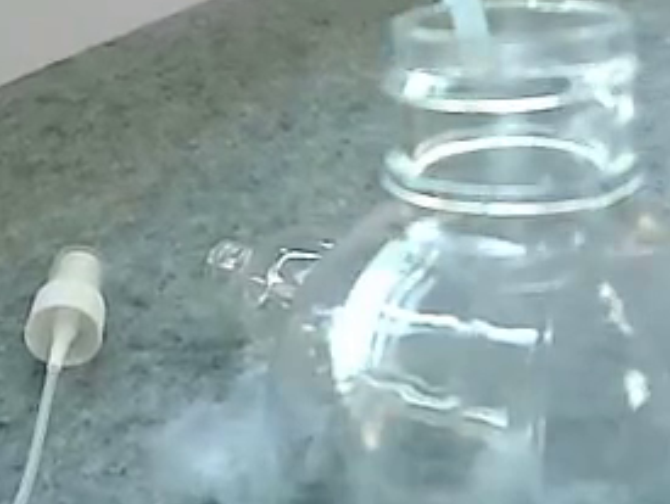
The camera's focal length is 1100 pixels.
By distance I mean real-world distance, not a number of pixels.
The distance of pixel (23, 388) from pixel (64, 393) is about 1.3 cm.
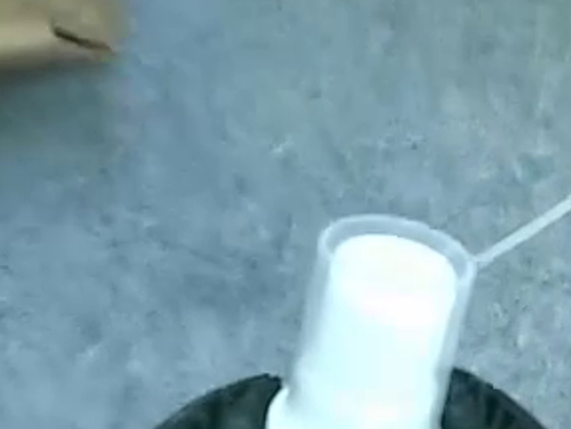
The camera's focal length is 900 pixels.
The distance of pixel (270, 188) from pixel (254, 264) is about 2.1 cm.
